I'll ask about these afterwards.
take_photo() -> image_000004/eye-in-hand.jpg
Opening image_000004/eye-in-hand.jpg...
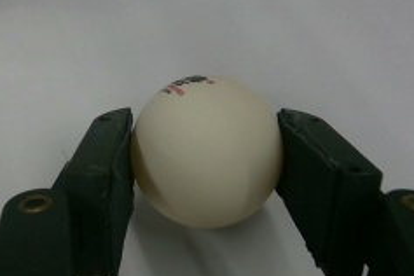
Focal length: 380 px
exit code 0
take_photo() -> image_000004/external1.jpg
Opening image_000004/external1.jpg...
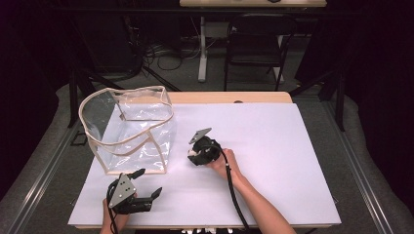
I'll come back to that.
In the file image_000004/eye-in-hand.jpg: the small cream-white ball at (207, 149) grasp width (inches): 1.2
